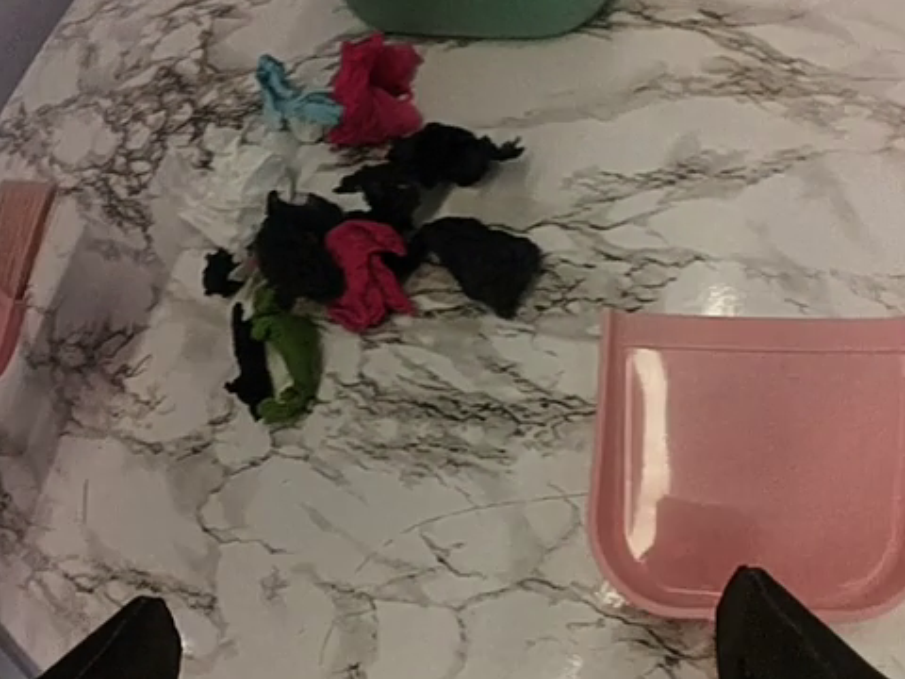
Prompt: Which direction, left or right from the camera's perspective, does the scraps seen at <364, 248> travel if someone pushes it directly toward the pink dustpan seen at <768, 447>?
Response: right

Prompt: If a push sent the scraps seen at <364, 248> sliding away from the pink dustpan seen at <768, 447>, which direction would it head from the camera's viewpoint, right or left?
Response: left

